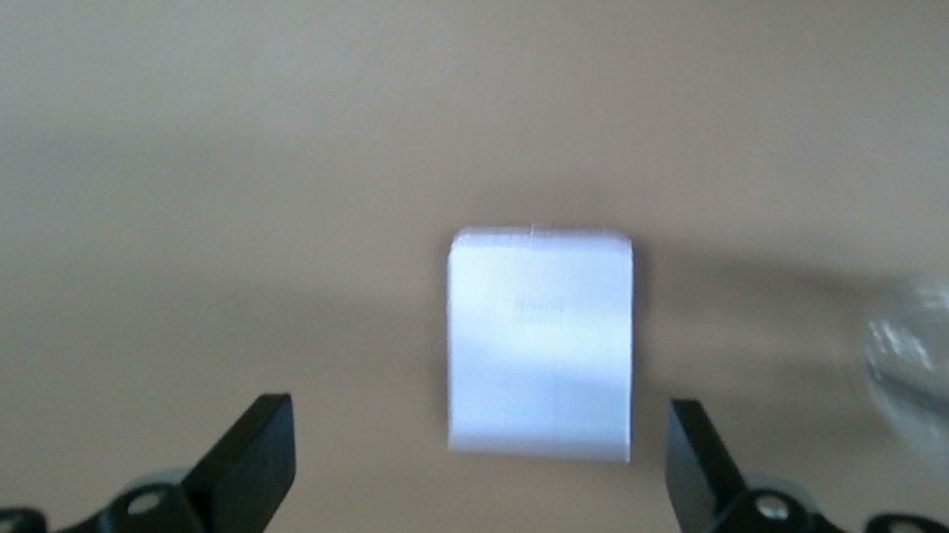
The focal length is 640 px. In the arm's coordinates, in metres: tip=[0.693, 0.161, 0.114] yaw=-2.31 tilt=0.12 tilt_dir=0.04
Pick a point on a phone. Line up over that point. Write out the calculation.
Phone: at (540, 344)
Where the gripper would land: (521, 317)
Offset right in the picture ≈ 0.007 m
Offset up in the picture ≈ -0.012 m
Picture right, in the arm's axes = (cos(yaw), sin(yaw)) = (cos(-2.31), sin(-2.31)) = (-0.674, -0.739)
Picture up, in the arm's axes = (-sin(yaw), cos(yaw)) = (0.739, -0.674)
Move = offset right * picture right + offset up * picture up = 0.007 * (-0.674, -0.739) + (-0.012) * (0.739, -0.674) = (-0.014, 0.003) m
New position = tip + move = (0.693, 0.161) + (-0.014, 0.003) = (0.679, 0.164) m
Length of the move = sqrt((-0.014)^2 + 0.003^2) = 0.014 m
Already lined up (within 0.02 m)? 0.014 < 0.02, so yes
